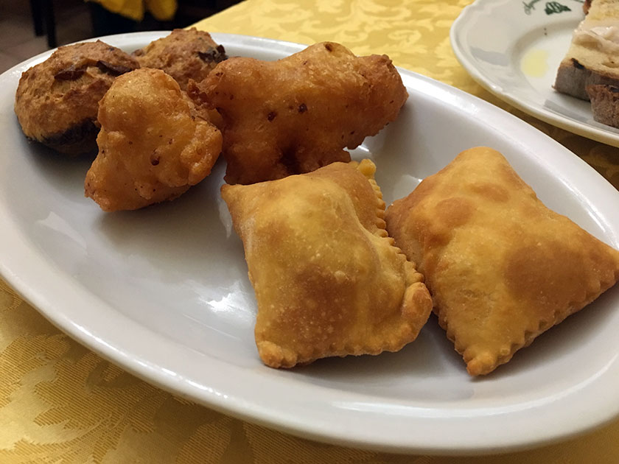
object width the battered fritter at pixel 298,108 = 0.047 metres.
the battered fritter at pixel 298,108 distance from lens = 0.324 metres.
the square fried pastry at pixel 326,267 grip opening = 0.066 metres.
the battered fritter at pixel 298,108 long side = 0.075 metres.
